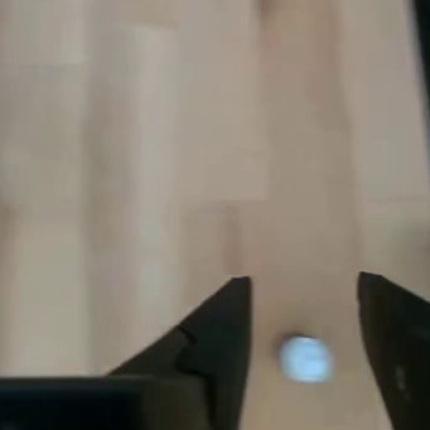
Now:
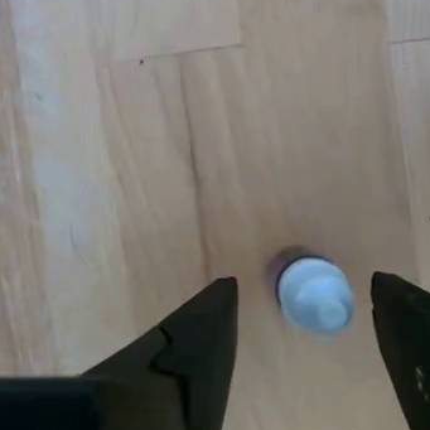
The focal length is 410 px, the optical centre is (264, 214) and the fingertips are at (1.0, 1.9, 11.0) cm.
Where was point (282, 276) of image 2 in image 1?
[286, 345]
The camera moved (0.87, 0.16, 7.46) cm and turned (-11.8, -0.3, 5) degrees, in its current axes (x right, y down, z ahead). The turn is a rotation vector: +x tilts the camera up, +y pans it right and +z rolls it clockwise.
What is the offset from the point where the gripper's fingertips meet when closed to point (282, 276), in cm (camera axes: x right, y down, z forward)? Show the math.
Same point in image 1: (286, 345)
Lens distortion: small
Without the rotation = (286, 345) rotated by (11.8, 0.3, -5) degrees = (294, 254)
Disparity in y = 254 − 276 = -22 px
Pixels from centre = 254 − 214 = 40 px
Depth = (focal length × move down − pixels from centre × move ahead) ÷ disparity = (410 × 0.16 − 40 × 7.46) ÷ (-22) = (65.6 − 298.4) ÷ (-22) = -232.8 ÷ (-22) = 10.6 cm
Right of the camera = (x − centre x) × depth ÷ focal length = (282 − 264) × 10.6 ÷ 410 = 0.5 cm
Down from the camera = (y − centre y) × depth ÷ focal length = (276 − 214) × 10.6 ÷ 410 = 1.6 cm
From the fingertips = (right, down, depth) − fingertips = (0.5, 1.6, 10.6) − (1.0, 1.9, 11.0) = (-0.5, -0.3, -0.4) cm
Would the fingertips close on that exact spot? yes
